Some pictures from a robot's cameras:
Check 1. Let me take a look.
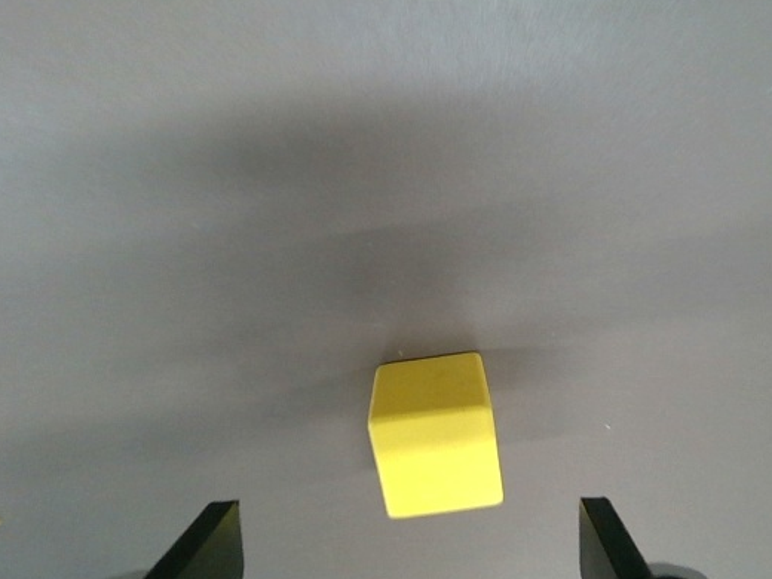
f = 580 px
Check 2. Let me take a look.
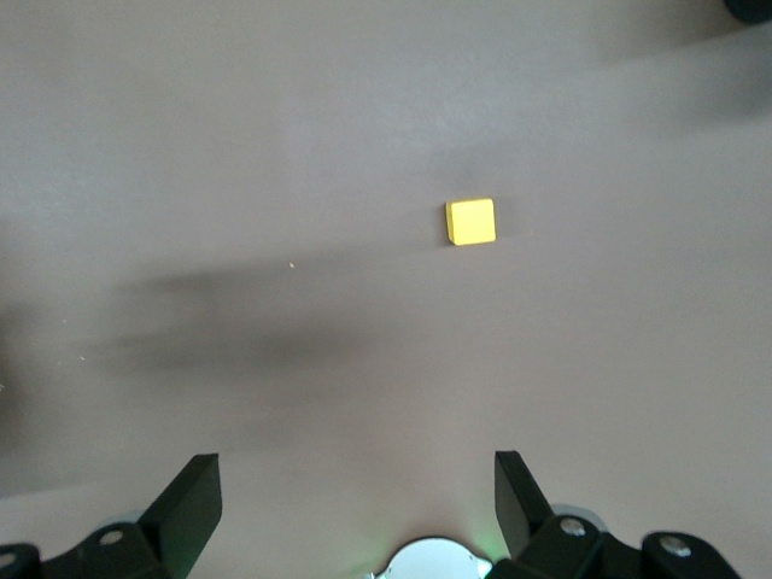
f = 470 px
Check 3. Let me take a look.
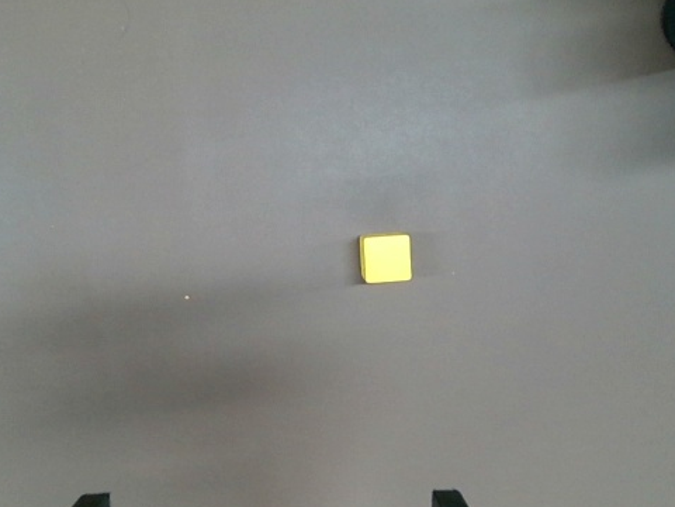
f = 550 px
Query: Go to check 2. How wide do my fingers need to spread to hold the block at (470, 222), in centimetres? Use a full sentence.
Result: Edge to edge, the block at (470, 222) spans 5.7 cm.
